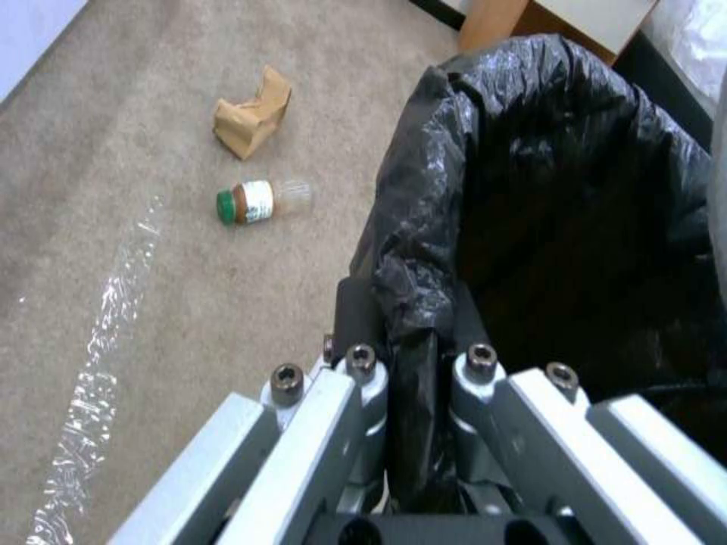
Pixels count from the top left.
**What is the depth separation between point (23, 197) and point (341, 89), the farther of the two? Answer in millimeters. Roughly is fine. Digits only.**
455

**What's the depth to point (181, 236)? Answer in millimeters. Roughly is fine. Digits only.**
598

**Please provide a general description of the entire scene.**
A metallic gripper with black fingertips extends from the bottom of the view and holds the edge of an open, black plastic bag or liner on the right. On the beige floor to the left are a crumpled brown paper item, a bottle with a green cap and a strip of shiny, transparent material. Parts of a wooden item and some translucent plastic are visible at the upper right.

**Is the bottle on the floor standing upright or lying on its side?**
Lying on its side.

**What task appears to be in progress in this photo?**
The gripper appears to be grasping the edge of a black plastic bag or bin liner.

